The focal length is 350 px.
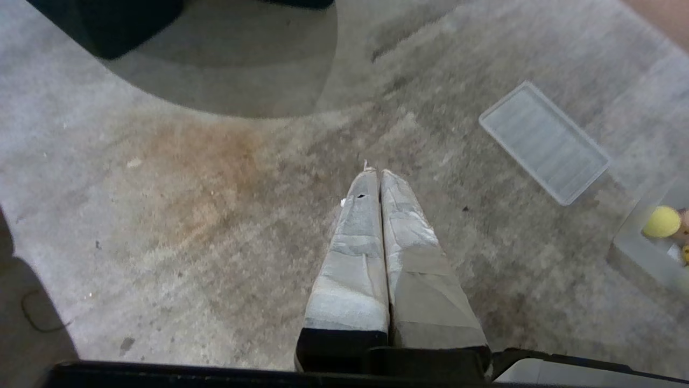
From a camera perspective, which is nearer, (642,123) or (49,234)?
(49,234)

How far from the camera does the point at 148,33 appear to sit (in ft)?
2.543

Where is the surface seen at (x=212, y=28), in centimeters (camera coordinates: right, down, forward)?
(-30.7, -40.2, 81.4)

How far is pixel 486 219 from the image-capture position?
707 millimetres

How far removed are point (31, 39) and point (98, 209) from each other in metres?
0.451

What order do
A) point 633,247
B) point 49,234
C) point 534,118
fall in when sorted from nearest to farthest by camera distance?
point 49,234 < point 633,247 < point 534,118

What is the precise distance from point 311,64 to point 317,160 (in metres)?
0.243

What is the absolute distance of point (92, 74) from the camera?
29.52 inches

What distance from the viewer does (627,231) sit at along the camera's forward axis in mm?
715

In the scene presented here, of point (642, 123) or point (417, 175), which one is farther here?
point (642, 123)

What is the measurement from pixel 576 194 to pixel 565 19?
0.508 metres

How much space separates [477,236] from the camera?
693 mm

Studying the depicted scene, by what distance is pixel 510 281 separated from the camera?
668 millimetres

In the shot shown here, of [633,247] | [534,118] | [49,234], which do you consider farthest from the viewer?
[534,118]

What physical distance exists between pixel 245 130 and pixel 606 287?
79.1 centimetres

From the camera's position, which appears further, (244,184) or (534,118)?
(534,118)

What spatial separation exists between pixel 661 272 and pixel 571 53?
1.814ft

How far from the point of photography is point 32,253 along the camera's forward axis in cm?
61.9

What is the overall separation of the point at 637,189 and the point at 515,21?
1.645ft

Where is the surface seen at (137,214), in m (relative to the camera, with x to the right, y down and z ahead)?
(-0.390, 0.028, 0.657)

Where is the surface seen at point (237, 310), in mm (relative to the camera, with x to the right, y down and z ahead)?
(-188, 194, 614)

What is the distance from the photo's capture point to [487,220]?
70.6 centimetres

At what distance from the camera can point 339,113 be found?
2.500 feet
